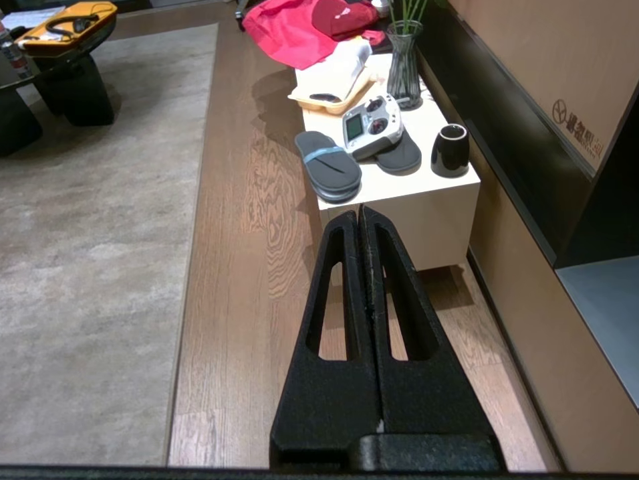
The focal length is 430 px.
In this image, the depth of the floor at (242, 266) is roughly 1431 millimetres.
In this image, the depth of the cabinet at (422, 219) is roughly 1074 millimetres.
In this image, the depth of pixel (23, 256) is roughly 1578 millimetres.
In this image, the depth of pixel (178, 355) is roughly 1229 millimetres.
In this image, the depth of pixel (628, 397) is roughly 705 millimetres.
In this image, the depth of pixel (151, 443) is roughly 1068 millimetres.
